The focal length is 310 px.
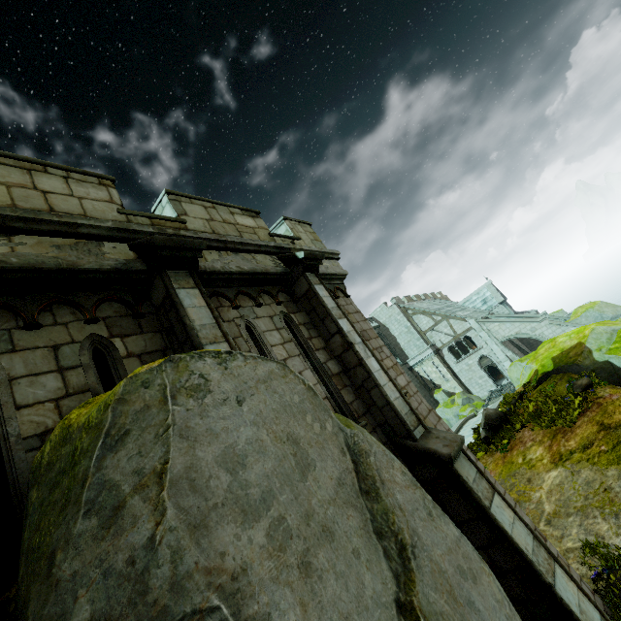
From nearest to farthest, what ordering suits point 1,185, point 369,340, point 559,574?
point 1,185 < point 559,574 < point 369,340

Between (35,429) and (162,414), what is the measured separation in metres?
1.85

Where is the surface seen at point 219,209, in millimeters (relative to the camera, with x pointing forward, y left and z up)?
(6684, 1953, 2183)

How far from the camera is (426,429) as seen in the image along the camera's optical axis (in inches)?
227

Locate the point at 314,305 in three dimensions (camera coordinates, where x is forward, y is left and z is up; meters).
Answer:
(6.44, -0.09, 0.11)

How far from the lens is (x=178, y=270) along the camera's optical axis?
4.42m

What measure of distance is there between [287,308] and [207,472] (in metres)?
4.63

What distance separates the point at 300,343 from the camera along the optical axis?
19.6ft

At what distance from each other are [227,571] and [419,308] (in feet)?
119

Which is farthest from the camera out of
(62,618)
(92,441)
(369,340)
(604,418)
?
(604,418)

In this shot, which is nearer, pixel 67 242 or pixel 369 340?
pixel 67 242

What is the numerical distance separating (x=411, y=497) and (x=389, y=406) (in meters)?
3.02

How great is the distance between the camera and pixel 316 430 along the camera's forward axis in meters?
2.48

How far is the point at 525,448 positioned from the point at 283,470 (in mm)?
13584

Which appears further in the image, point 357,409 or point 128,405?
point 357,409

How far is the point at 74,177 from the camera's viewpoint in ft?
15.2

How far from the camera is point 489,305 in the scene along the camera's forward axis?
40.3m

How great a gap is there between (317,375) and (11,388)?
415 cm

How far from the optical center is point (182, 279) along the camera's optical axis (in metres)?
4.36

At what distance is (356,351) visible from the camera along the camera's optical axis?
19.5ft

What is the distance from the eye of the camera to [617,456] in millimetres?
8422

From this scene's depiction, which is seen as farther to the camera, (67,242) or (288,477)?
(67,242)

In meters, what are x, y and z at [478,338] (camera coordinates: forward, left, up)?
(32.06, -17.38, -2.86)
